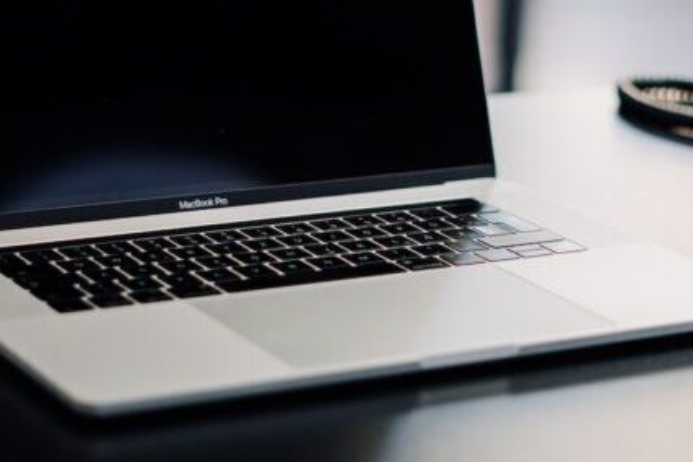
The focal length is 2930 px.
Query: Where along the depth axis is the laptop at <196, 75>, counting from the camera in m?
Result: 1.41
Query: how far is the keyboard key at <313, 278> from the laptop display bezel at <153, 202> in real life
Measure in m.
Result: 0.12
